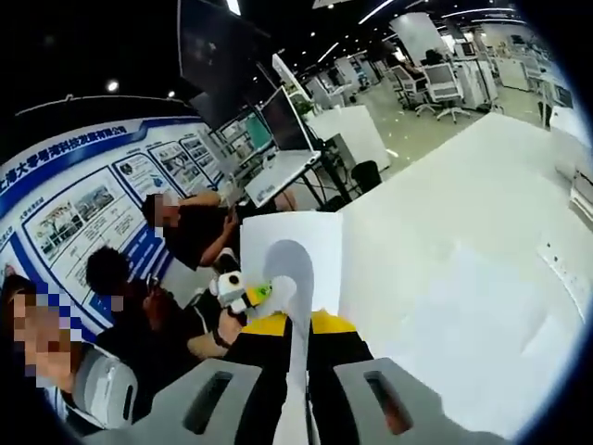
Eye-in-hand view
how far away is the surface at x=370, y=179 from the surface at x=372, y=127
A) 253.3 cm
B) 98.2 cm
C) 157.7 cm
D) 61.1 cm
D
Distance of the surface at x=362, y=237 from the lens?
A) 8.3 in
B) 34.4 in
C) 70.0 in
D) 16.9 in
D
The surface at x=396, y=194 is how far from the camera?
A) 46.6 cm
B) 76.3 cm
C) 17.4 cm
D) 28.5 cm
A
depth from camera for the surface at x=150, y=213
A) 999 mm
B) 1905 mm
A
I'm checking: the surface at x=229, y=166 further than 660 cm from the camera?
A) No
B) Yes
A
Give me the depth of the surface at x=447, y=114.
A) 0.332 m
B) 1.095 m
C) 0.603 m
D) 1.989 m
D
